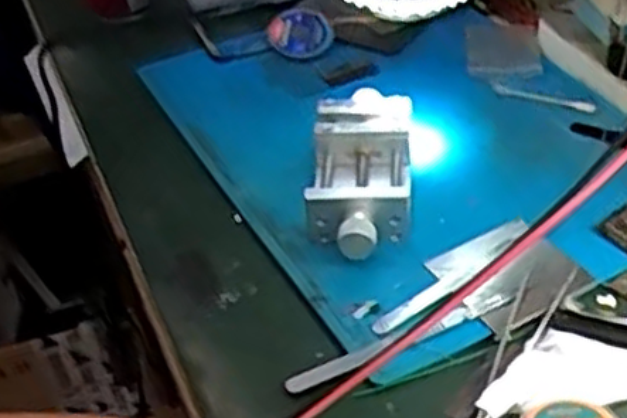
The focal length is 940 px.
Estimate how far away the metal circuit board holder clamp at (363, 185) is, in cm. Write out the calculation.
Opposite edges: (360, 88), (358, 260)
Actual span ~ 10.0 cm
Apparent span = sqrt((360 - 358)**2 + (260 - 88)**2) = 172 px
Distance from the camera = focal length * actual span / apparent span = 940 * 10.0 / 172 = 54.7 cm
